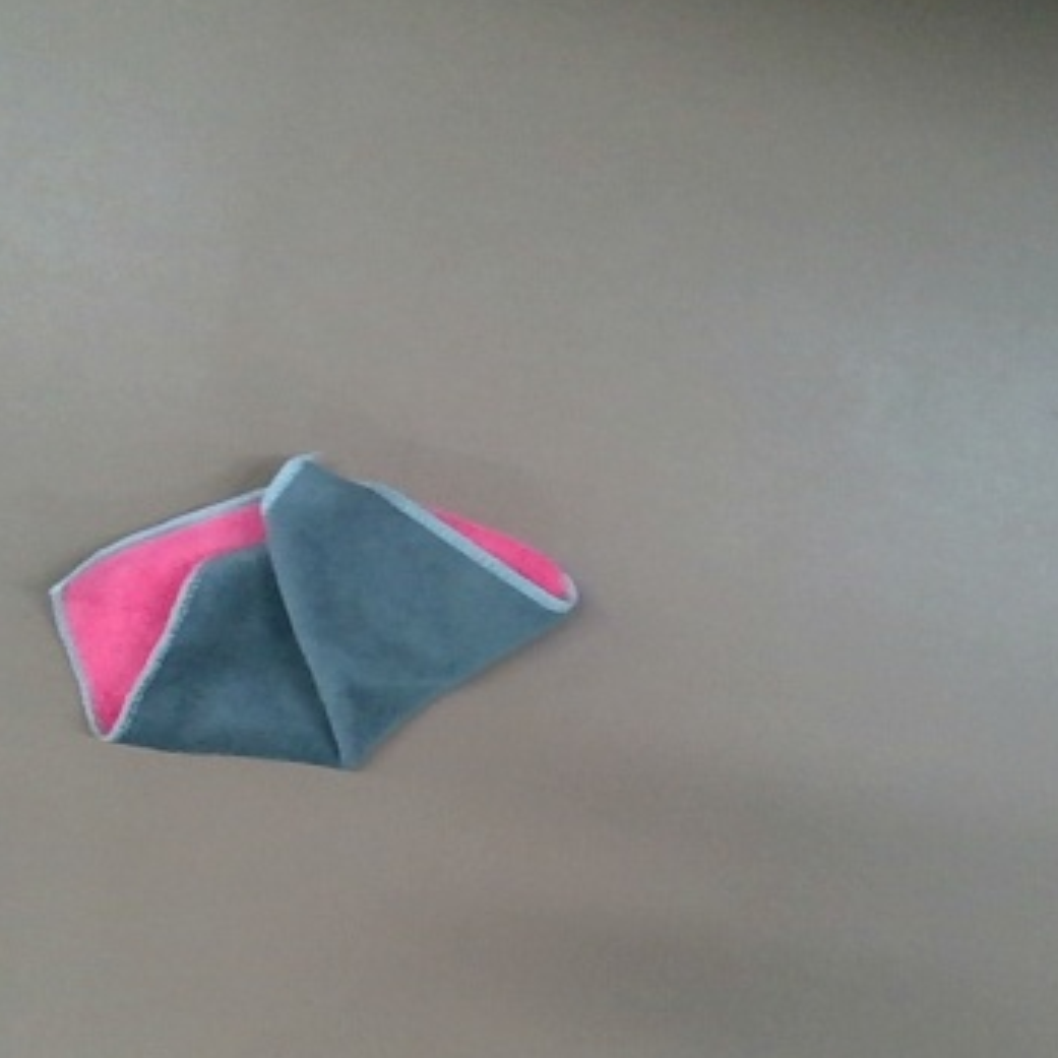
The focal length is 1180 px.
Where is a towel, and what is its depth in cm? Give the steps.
Position in the image: (282, 620)
Edge pixels: (90, 724), (498, 531)
Apparent size = √((498 − 90)² + (724 − 531)²) = 451 px
Real size ≈ 21.4 cm
Distance from the camera = focal length × real size / apparent size = 1180 × 21.4 / 451 = 56.0 cm
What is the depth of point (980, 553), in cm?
56.1
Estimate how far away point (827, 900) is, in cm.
59.7
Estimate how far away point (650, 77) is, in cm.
51.2
